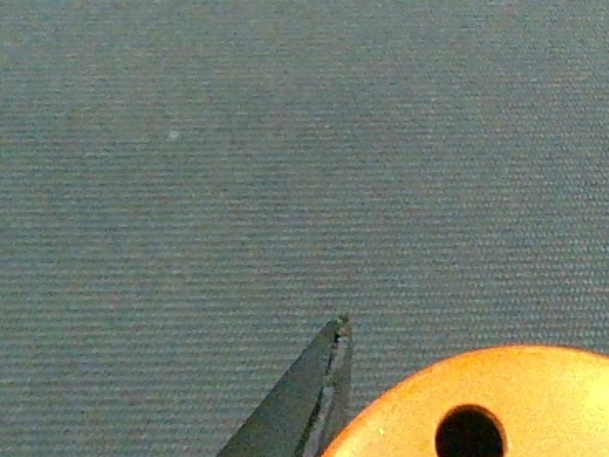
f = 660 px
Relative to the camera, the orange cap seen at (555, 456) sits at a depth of 2.4 inches.
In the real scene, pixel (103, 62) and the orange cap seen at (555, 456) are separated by 8.1 inches, point to point.
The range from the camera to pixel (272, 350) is 7.0 inches.
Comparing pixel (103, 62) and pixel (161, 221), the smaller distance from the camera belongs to pixel (161, 221).
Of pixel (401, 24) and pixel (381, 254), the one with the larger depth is pixel (401, 24).
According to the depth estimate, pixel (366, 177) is 7.7 inches from the camera.
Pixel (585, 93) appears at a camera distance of 7.9 inches.
